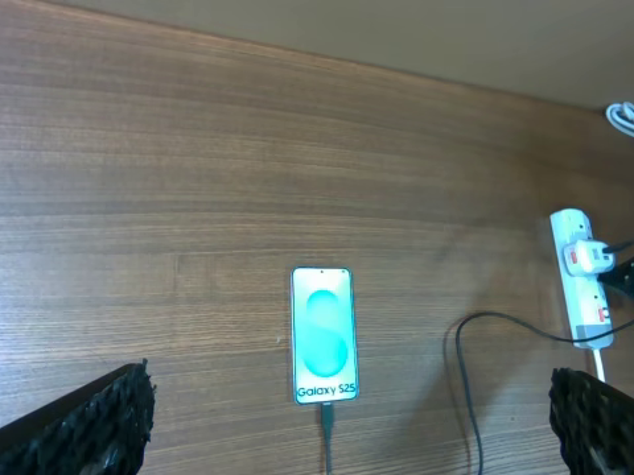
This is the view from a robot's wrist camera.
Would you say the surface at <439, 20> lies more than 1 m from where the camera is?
No.
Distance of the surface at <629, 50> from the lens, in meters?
0.590 m.
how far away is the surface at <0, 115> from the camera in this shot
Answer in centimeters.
Estimated at 45.4 cm.
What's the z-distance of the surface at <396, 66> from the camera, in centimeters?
Depth: 62.0 cm.
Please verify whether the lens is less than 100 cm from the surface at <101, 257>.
Yes.
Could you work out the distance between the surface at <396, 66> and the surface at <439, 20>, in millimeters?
Best guess: 99 mm.
